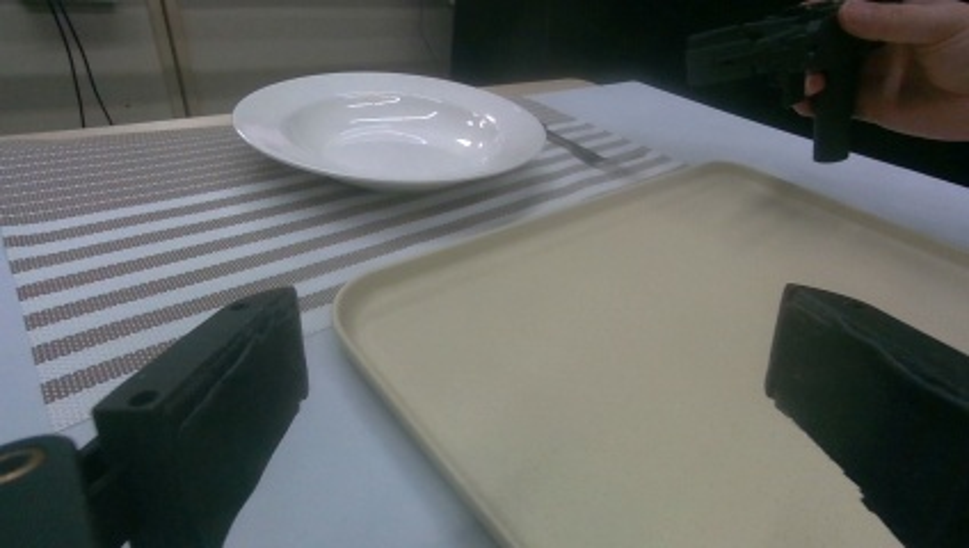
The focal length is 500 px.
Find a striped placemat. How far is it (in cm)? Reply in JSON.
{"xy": [158, 222], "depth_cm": 27.4}
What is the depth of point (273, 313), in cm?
8.1
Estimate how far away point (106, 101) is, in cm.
121.6
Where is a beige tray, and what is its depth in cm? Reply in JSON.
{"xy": [561, 343], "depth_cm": 22.7}
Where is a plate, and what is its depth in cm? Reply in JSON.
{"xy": [398, 131], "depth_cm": 40.8}
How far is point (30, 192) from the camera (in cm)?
28.3
